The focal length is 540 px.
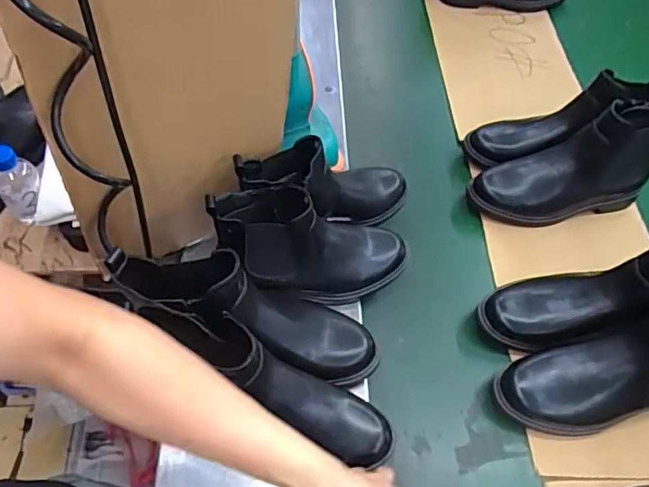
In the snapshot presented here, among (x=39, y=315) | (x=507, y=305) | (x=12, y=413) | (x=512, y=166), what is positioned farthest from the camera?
(x=12, y=413)

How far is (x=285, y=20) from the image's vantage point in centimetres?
50.1

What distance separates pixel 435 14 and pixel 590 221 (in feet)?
2.009

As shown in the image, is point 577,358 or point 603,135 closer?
point 577,358

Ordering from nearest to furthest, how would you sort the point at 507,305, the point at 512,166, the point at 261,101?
the point at 261,101 < the point at 507,305 < the point at 512,166

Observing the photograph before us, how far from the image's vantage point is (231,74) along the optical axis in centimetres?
53.3

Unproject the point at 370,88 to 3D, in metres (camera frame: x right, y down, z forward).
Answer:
(0.086, -0.290, 1.008)

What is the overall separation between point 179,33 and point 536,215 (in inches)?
22.97

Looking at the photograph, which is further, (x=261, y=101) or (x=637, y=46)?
(x=637, y=46)

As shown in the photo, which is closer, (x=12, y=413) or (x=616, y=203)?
(x=616, y=203)

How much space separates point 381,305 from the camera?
2.462 ft

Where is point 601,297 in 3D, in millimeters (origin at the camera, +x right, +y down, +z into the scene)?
(331, 64, 655)

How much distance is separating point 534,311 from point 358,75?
21.54 inches

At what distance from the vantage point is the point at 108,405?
0.350m

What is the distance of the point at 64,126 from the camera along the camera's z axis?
441 mm

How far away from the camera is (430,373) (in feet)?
2.254

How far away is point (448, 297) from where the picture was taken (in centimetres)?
75.5

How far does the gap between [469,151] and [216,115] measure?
472mm

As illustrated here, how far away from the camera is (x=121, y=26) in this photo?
1.451 feet

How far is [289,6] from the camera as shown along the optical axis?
48.9 cm

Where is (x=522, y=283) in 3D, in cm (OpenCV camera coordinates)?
(26.4, 5.3, 72.6)

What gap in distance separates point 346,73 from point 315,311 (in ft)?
1.785

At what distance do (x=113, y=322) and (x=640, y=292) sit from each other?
0.568 meters
